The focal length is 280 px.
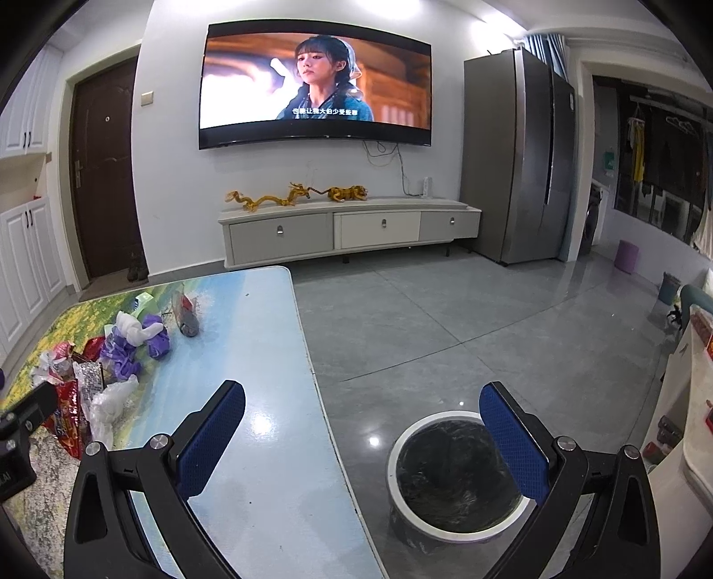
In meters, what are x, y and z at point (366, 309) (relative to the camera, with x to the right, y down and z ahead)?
(0.019, 0.027, 1.293)

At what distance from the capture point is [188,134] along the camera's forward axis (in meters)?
1.15

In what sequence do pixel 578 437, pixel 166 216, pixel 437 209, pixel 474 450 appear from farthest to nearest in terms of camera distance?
pixel 437 209 > pixel 166 216 > pixel 578 437 > pixel 474 450

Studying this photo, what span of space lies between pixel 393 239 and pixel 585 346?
1.31 metres

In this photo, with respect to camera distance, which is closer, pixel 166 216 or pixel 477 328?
pixel 477 328

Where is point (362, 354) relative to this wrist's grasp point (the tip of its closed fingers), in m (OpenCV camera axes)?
(0.001, 0.151, 0.875)

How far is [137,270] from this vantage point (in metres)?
1.56

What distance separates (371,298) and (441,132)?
58.37 inches

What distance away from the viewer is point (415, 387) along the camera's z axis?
858 mm

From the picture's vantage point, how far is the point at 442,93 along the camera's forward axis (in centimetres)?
160.9

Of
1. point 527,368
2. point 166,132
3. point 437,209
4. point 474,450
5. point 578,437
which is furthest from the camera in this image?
point 437,209

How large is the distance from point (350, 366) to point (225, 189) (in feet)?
4.26

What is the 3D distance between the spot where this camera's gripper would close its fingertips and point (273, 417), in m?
0.14

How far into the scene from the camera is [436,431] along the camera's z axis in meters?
0.45

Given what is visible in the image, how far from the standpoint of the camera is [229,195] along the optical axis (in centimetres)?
132.7

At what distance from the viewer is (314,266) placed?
68.73 inches

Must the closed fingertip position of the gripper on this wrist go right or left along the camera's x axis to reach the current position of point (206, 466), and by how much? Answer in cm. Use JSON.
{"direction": "left", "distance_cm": 5.3}

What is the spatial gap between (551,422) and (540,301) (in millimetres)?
967

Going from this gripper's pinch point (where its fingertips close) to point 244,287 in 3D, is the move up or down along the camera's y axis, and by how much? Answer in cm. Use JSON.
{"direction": "up", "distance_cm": 6.4}

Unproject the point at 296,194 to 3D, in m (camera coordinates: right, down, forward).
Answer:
(-0.393, -0.652, 1.524)

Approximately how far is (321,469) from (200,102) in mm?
1751

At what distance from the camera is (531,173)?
1539 mm

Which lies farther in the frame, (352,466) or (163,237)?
(163,237)

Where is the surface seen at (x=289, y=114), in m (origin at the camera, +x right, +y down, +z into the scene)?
(-0.427, -1.110, 1.290)

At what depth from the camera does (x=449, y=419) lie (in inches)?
17.61

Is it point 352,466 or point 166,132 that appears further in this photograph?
point 166,132

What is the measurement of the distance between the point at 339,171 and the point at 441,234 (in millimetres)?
833
